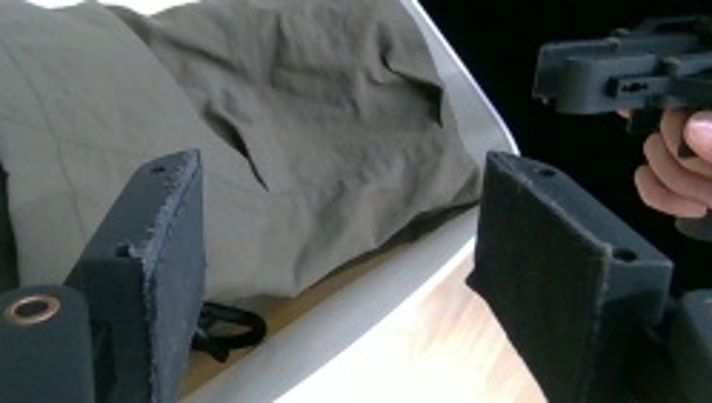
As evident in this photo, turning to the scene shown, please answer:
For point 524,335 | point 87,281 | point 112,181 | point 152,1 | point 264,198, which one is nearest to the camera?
point 87,281

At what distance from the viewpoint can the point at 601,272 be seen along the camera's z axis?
75 millimetres

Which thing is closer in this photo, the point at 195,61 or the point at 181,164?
the point at 181,164

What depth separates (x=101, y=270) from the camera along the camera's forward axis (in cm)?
6.9

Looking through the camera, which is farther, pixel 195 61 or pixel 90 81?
pixel 195 61

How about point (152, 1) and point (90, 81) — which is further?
point (152, 1)

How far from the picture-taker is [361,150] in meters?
0.282

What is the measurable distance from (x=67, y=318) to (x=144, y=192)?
0.088 ft

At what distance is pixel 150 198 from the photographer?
0.084 metres

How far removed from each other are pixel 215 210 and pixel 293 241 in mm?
57

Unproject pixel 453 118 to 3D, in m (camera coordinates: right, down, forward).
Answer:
(0.044, -0.039, 0.294)

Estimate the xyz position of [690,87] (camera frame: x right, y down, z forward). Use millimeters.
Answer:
(140, -49, 275)

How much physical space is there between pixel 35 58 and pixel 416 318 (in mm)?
247

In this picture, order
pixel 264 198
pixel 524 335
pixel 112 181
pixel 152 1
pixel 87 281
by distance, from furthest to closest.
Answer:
pixel 152 1 → pixel 264 198 → pixel 112 181 → pixel 524 335 → pixel 87 281

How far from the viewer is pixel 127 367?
7.3 centimetres

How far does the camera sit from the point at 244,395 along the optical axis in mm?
163

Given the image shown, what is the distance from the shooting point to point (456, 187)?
28.4 cm

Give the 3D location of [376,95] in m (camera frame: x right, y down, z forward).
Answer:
(0.009, -0.050, 0.290)

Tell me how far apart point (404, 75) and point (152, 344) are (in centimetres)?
23.5

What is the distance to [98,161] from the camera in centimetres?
16.2

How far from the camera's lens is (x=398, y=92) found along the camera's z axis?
0.961 ft

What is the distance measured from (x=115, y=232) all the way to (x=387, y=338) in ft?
0.880

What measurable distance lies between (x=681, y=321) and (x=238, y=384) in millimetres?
138
